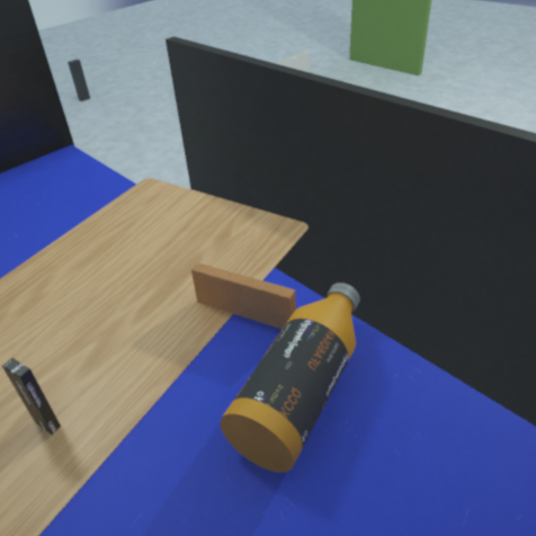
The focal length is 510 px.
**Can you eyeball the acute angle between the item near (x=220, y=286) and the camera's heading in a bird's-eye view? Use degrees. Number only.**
62

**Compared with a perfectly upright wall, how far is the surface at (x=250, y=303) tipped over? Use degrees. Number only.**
0

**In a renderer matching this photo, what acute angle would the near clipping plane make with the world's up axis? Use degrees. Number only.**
41

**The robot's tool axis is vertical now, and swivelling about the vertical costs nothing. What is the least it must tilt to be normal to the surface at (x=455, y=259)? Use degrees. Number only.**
90

